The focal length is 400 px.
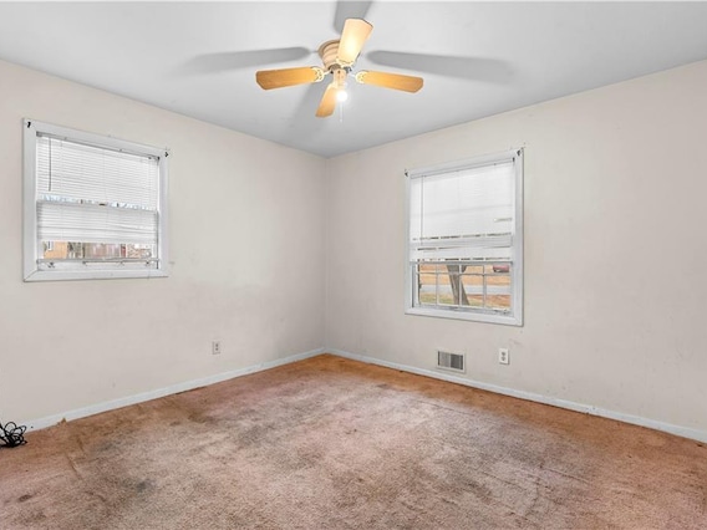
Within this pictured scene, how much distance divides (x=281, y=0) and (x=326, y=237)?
3127 millimetres

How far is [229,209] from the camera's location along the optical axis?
392cm

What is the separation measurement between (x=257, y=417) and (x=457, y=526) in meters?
1.67

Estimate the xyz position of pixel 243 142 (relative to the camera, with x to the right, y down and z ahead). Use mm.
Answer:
(-1127, -1250, 4030)

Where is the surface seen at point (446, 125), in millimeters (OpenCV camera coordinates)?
(884, -1339, 3826)

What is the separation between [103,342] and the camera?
9.99 feet

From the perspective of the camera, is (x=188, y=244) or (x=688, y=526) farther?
(x=188, y=244)

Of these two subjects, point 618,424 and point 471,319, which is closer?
point 618,424

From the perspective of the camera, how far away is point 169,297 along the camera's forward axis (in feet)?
11.4

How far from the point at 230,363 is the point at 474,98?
129 inches

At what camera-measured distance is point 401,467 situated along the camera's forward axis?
2.29 meters

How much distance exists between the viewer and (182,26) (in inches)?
87.0

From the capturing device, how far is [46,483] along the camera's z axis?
2.07m

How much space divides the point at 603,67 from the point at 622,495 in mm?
2612

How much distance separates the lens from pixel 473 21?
220cm

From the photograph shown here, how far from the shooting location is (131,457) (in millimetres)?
2345

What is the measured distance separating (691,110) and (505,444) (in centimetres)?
254

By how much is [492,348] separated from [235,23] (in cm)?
316

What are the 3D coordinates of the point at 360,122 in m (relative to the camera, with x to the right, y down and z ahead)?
(0.06, -1.33, 3.72)

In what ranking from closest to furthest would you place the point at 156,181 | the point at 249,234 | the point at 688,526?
the point at 688,526, the point at 156,181, the point at 249,234

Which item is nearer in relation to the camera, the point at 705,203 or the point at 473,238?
the point at 705,203

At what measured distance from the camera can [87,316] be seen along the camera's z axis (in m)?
2.96

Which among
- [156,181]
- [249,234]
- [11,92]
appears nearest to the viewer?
[11,92]
